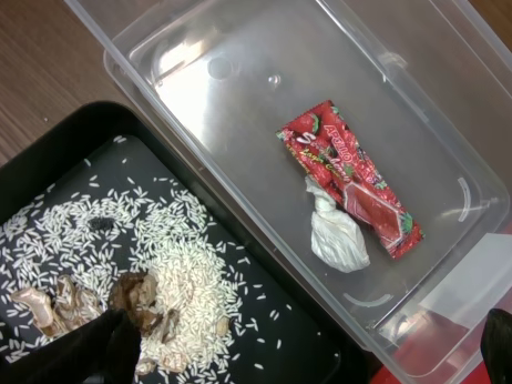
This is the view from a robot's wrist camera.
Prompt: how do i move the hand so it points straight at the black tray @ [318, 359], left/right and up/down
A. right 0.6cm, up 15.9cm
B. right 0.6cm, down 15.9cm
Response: B.

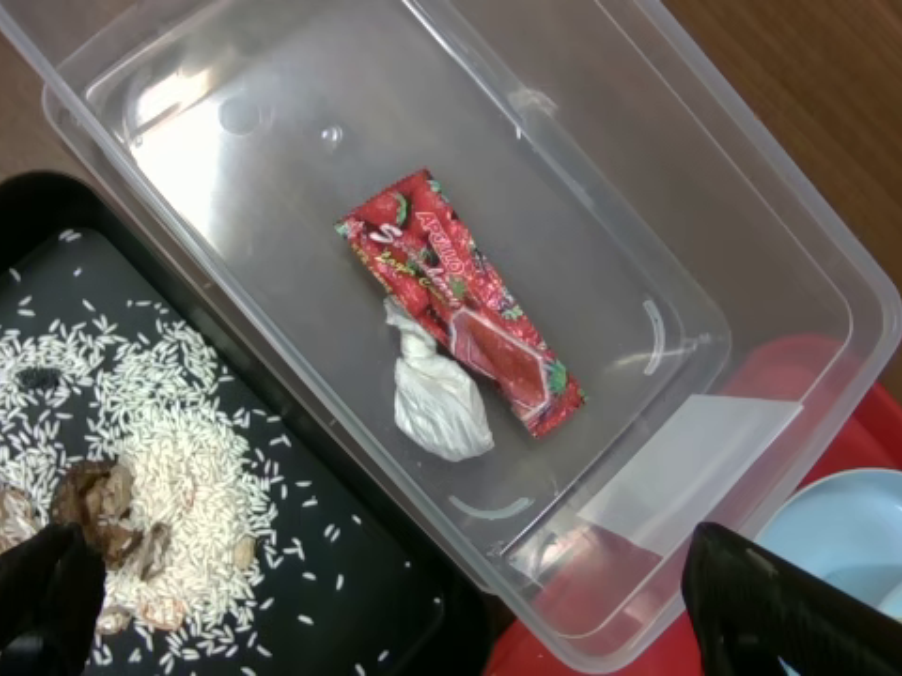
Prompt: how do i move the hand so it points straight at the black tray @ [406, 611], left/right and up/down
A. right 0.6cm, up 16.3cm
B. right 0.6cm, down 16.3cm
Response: B.

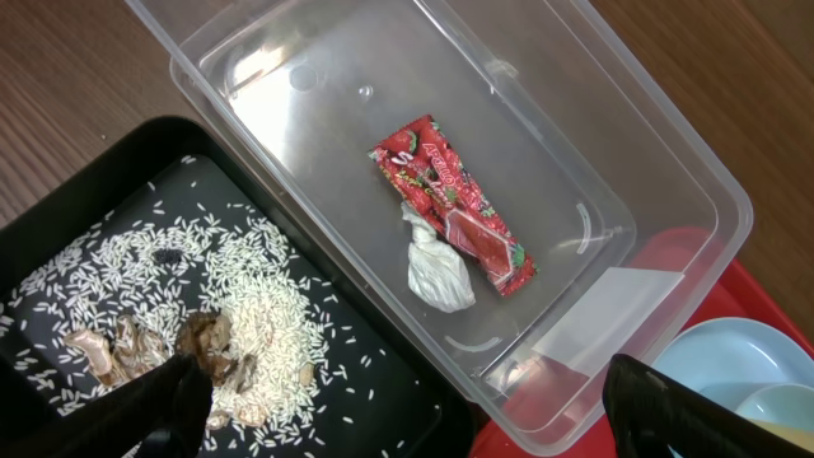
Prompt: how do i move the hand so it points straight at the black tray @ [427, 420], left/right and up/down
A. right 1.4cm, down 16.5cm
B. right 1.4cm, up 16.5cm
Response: A.

